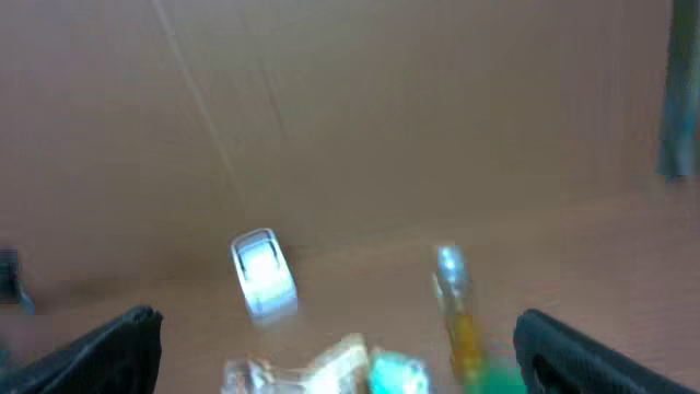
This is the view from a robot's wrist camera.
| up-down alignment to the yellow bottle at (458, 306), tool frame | down by 20.5 centimeters |
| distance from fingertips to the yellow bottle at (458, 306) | 33.6 centimeters |
